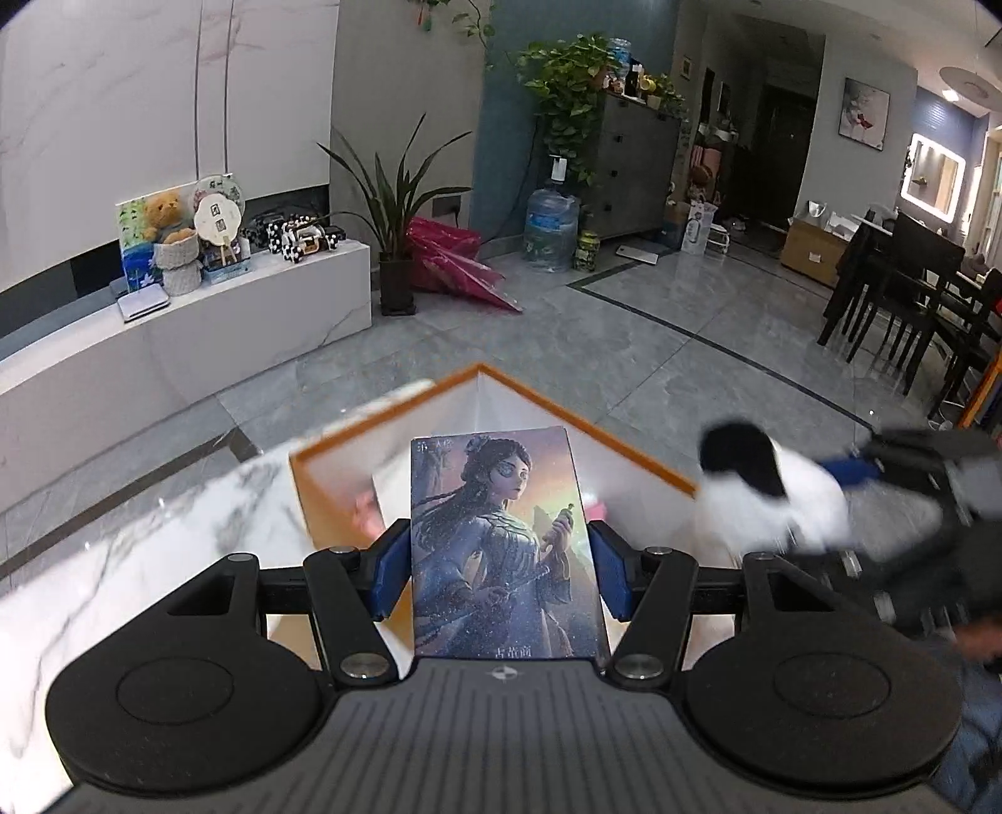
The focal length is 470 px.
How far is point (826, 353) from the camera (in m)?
1.936
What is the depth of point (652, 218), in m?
2.841
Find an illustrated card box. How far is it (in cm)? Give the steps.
Position in the image: (502, 569)
Opposite edges: (412, 550), (589, 544)
Size in pixels = √((589 - 412)² + (550 - 544)²) = 177 px
Physical size ≈ 5.0 cm
Depth = focal length · physical size / size in pixels = 470 · 5.0 / 177 = 13.3 cm
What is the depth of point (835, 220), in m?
2.824
